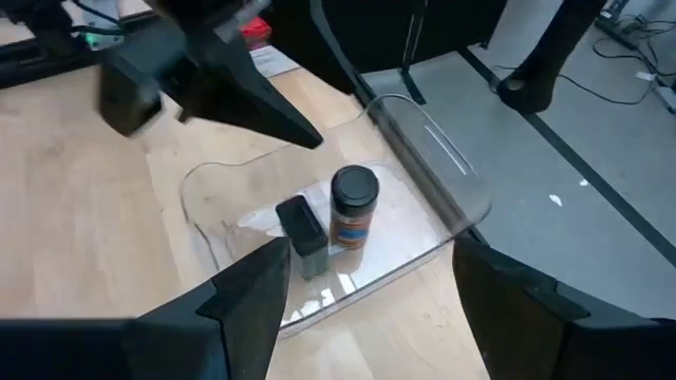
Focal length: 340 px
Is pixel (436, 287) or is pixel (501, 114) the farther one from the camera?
Pixel (501, 114) sits farther back.
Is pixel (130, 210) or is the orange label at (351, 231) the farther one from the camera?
Pixel (130, 210) sits farther back.
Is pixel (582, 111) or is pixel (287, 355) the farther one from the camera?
Pixel (582, 111) sits farther back.
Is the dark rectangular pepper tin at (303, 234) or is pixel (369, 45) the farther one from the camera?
Pixel (369, 45) sits farther back.
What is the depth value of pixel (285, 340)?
Estimated at 13.5 inches.
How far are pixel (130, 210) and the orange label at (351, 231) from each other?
roughly 10.9 inches
